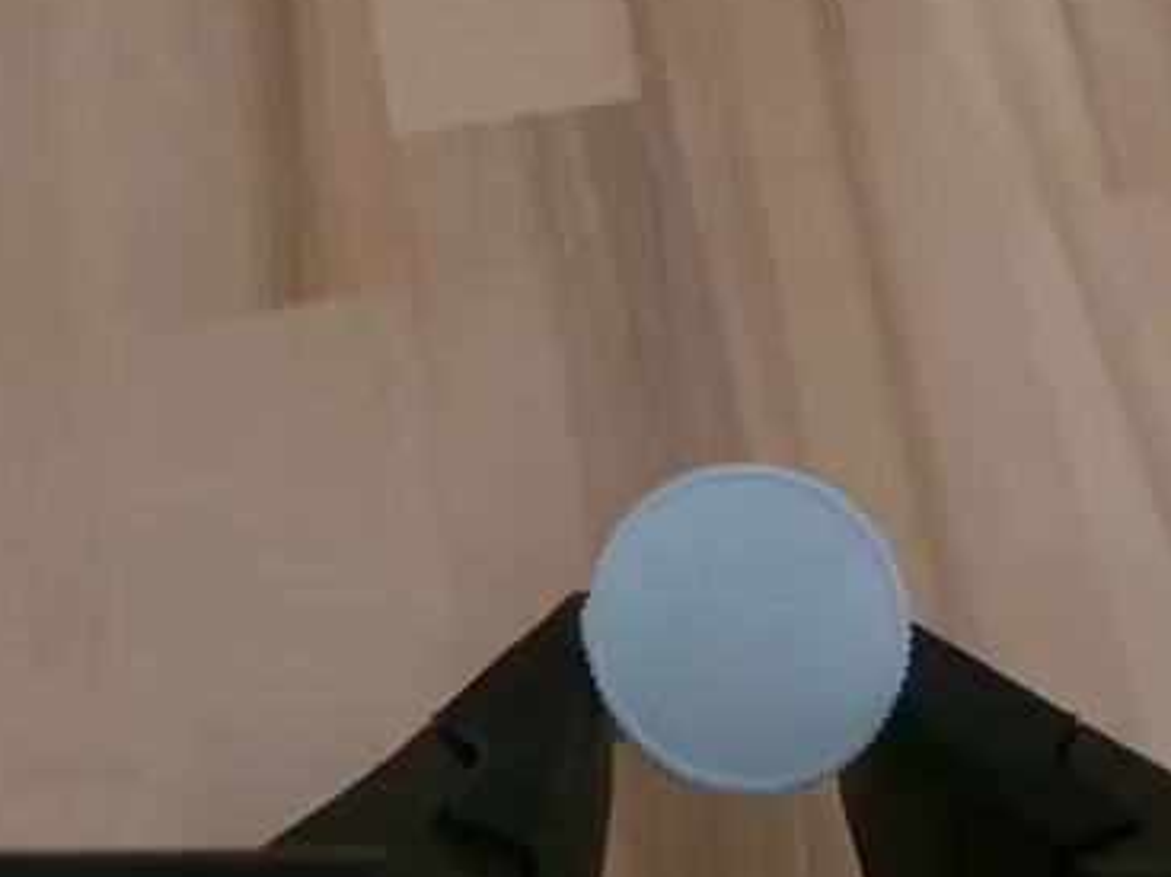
Operator: How wide does the white cap measure?
Robot: 3 cm
Operator: From the camera, how far is the white cap?
Robot: 9 cm
